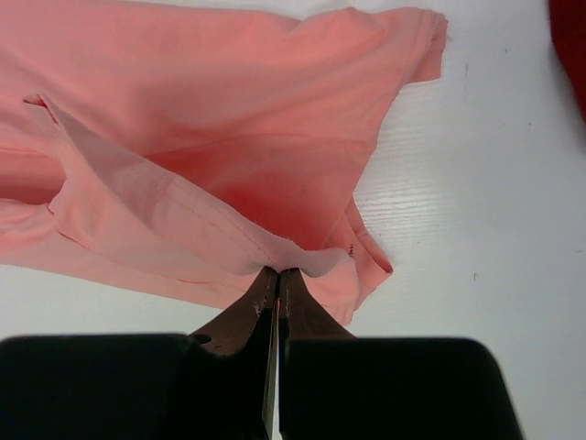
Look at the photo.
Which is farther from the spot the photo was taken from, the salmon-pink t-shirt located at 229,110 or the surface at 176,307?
the surface at 176,307
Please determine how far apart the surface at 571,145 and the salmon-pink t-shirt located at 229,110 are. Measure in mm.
~255 mm
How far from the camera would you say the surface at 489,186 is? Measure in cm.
~28 cm
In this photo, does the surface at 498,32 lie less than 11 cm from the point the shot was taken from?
no
